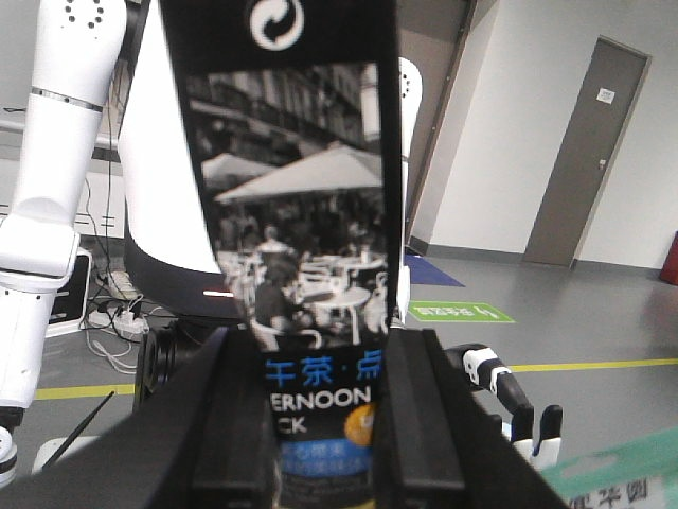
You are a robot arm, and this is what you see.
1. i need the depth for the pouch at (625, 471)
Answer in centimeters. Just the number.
21.6
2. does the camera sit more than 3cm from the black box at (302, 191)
Yes.
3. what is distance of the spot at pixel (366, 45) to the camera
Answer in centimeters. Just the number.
6.9
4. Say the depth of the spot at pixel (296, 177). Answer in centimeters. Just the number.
7.5
